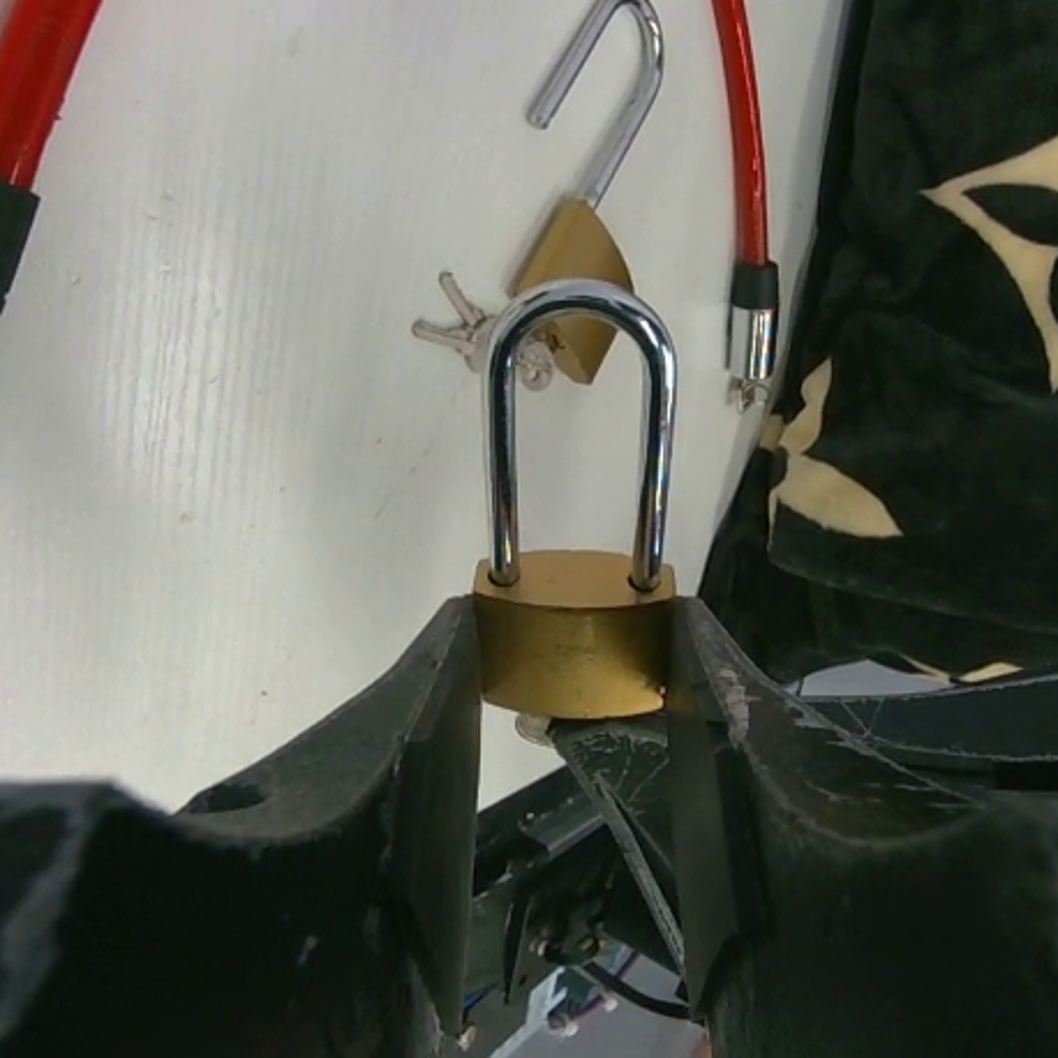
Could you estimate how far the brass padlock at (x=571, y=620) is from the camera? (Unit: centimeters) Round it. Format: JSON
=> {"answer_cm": 13}
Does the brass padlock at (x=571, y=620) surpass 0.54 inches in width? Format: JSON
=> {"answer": true}
